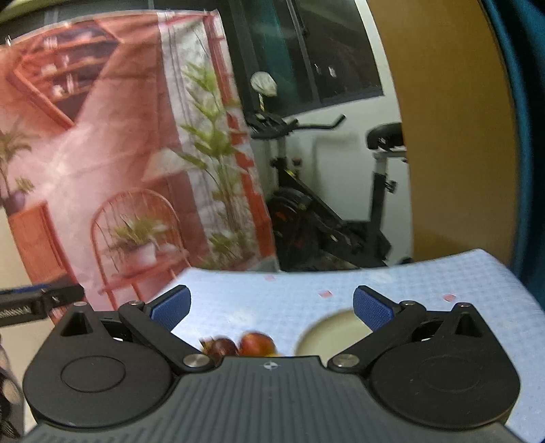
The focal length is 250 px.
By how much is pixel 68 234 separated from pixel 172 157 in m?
0.560

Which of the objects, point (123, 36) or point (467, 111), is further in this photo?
point (123, 36)

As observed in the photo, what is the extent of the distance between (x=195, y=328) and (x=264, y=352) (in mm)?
218

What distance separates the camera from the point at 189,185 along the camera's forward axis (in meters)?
1.104

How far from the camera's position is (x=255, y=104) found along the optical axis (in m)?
1.693

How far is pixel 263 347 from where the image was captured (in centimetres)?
35.7

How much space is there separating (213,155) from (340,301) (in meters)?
0.935

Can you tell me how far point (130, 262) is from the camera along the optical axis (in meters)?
0.959

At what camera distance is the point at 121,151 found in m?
0.882

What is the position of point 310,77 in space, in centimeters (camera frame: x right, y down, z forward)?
(25.1, -95.4, 139.6)

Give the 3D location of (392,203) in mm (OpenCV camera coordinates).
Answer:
(642, -134, 1227)

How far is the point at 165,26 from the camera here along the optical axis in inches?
34.50

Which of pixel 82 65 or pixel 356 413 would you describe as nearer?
pixel 356 413

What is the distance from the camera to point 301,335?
392mm

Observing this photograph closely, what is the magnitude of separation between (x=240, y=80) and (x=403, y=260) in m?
1.638

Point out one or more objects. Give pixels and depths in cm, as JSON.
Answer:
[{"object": "beige plate", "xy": [337, 332], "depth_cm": 39.9}, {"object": "mangosteen", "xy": [221, 346], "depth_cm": 36.5}, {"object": "red fruit", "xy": [257, 342], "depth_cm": 35.9}]

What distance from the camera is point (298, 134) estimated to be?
1.511 m

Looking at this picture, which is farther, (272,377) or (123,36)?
(123,36)
